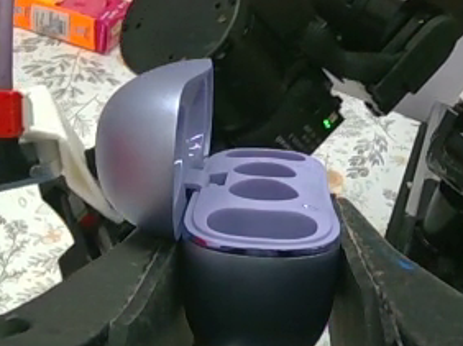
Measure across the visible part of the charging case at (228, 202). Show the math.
Physical size ≈ 5.5 cm
Edge pixels: (146, 72), (316, 342)
Apparent size = √((316 − 146)² + (342 − 72)²) = 319 px
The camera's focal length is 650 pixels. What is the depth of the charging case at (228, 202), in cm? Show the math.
Depth = focal length × physical size ÷ apparent size = 650 × 5.5 ÷ 319 = 11.2 cm
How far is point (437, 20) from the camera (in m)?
0.297
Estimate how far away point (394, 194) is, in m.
0.662
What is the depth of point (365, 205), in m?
0.635
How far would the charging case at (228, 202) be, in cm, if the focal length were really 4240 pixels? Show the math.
Depth = focal length × physical size ÷ apparent size = 4240 × 5.5 ÷ 319 = 73.1 cm
